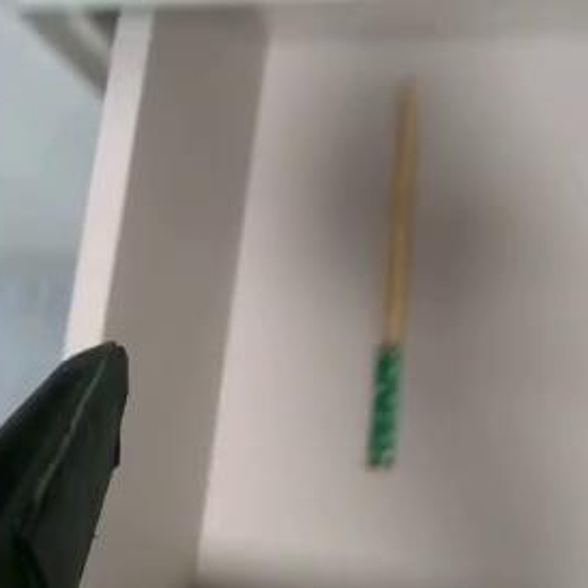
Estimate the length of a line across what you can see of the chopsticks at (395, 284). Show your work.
Physical size: about 22.1 cm
Edge pixels: (379, 469), (412, 91)
Size in the image = sqrt((412 - 379)^2 + (469 - 91)^2) = 379 px
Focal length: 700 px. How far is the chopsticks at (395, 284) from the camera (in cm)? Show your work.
Depth = focal length * physical size / size in the image = 700 * 22.1 / 379 = 40.8 cm
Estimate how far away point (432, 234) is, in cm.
41.7
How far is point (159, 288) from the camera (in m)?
0.346
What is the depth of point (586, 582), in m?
0.380
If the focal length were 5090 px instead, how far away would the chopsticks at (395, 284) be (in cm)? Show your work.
Depth = focal length * physical size / size in the image = 5090 * 22.1 / 379 = 296.8 cm
